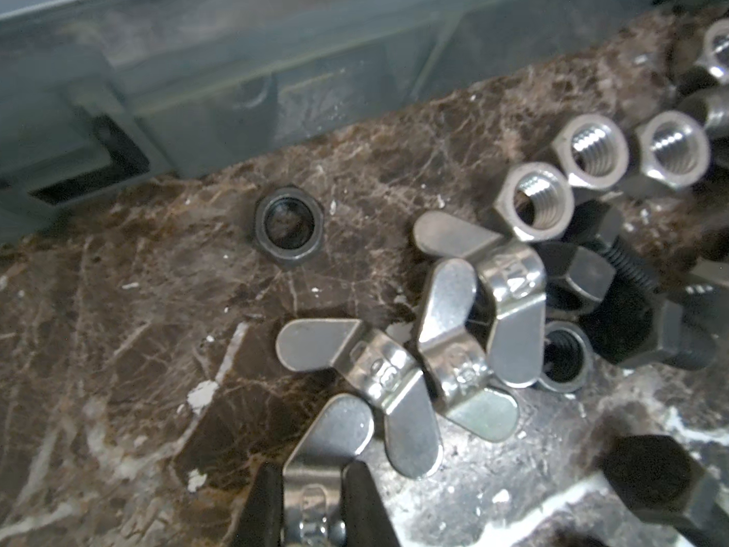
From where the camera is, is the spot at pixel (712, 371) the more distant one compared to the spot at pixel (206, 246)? yes
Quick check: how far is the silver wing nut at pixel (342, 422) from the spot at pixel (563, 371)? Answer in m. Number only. 0.071
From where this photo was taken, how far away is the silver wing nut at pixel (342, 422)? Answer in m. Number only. 0.092
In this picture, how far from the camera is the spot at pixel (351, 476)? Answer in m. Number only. 0.086
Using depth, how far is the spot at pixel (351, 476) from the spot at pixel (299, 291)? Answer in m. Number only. 0.051
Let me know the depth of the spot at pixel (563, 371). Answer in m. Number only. 0.116
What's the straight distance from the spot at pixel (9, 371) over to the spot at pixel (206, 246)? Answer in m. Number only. 0.067
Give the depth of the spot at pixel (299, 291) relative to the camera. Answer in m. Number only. 0.109
